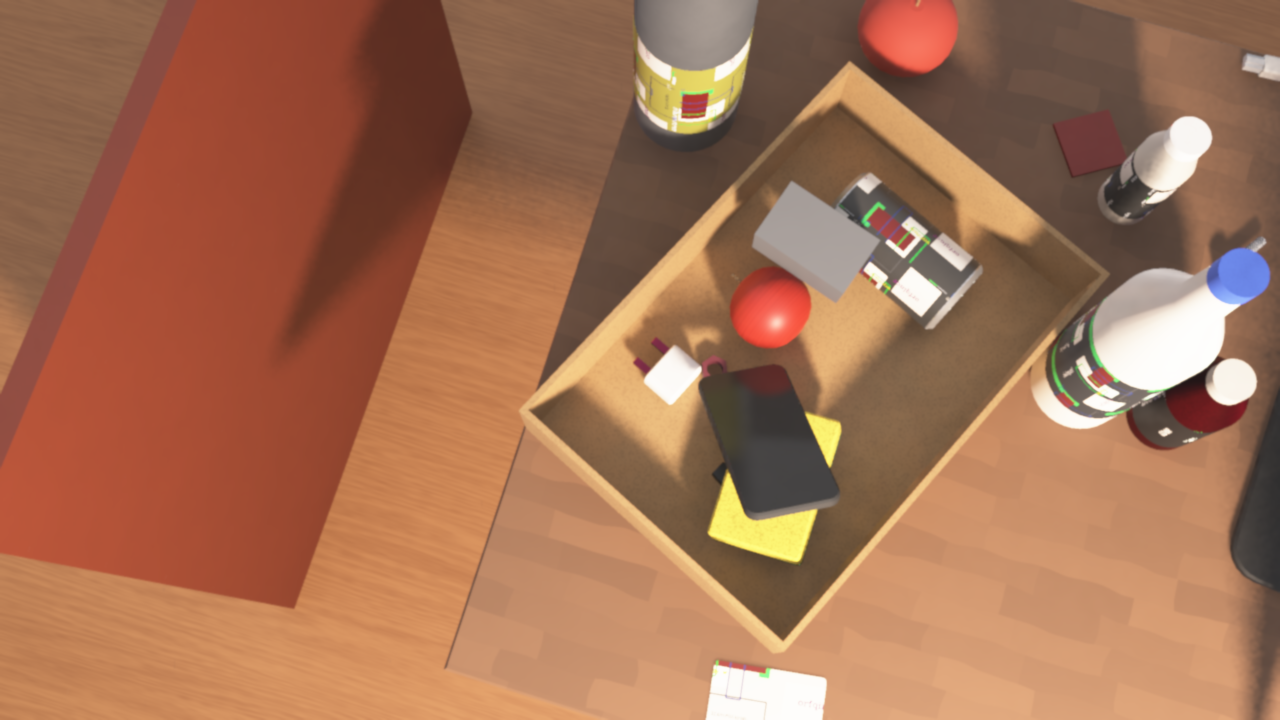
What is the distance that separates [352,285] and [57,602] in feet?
1.952

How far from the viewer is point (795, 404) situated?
1.010 meters

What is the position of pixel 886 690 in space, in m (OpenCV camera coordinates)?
(0.188, 0.252, 1.022)

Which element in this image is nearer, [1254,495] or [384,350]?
[1254,495]

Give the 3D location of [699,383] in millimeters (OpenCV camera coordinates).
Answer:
(46, 18, 1031)

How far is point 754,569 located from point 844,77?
39.4 cm

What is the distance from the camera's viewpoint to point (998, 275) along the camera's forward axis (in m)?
1.095

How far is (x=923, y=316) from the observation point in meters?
1.042

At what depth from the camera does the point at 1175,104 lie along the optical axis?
113.3cm

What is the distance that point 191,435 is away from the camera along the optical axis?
119.1 centimetres

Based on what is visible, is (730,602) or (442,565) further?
(442,565)

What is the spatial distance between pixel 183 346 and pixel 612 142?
2.841 feet

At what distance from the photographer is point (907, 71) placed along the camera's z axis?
3.597 feet

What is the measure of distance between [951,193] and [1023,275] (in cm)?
8.9

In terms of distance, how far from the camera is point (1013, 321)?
108.6 centimetres

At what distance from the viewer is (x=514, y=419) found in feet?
5.796

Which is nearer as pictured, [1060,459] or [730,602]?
[730,602]
